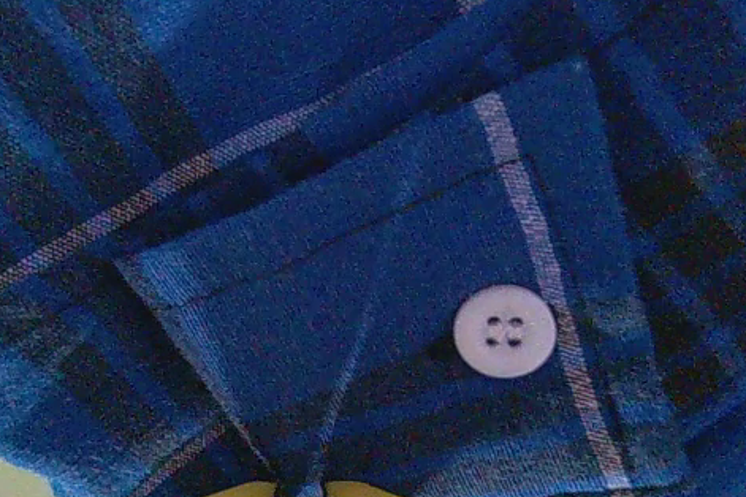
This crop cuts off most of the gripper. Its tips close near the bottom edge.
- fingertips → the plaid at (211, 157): 5 cm
